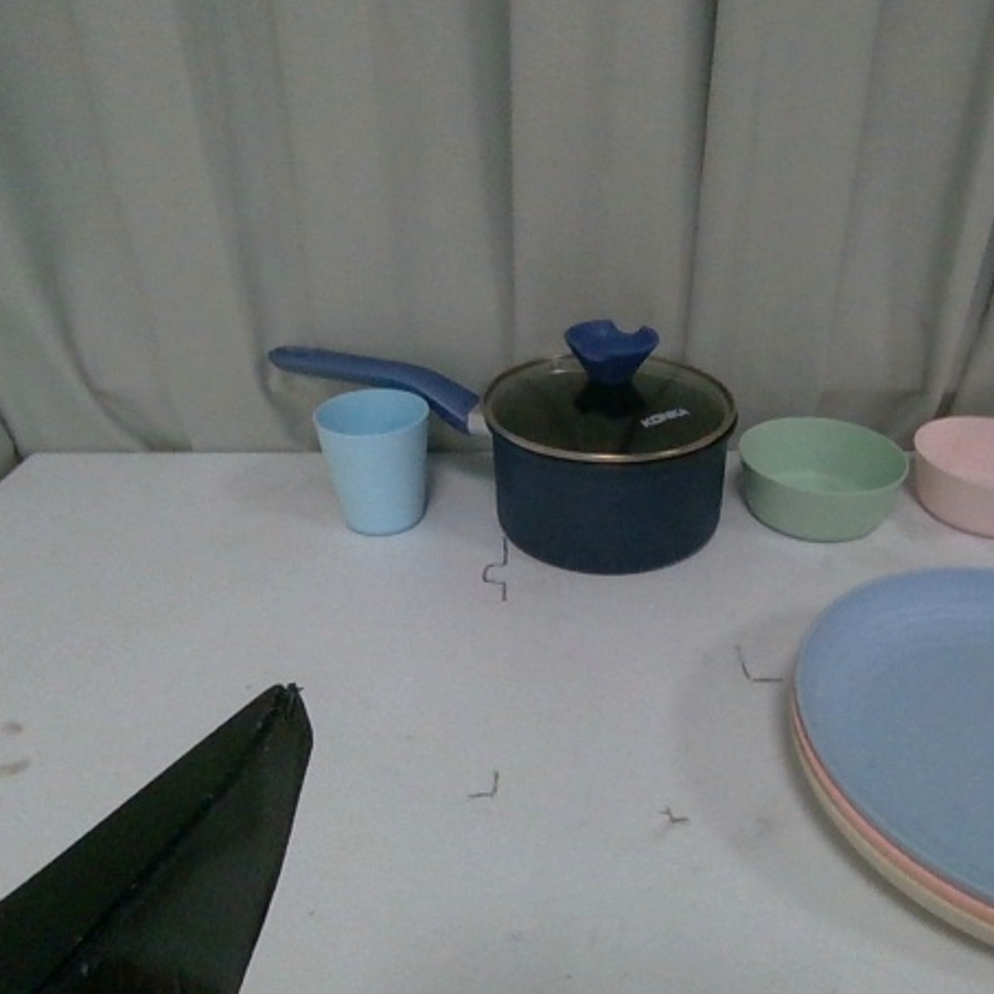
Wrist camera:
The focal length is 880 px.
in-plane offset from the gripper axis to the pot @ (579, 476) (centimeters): left 0.1, down 17.6
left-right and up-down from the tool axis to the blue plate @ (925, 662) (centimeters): right 18.6, down 23.9
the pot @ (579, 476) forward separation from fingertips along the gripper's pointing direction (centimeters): 38.8
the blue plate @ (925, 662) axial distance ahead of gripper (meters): 0.290
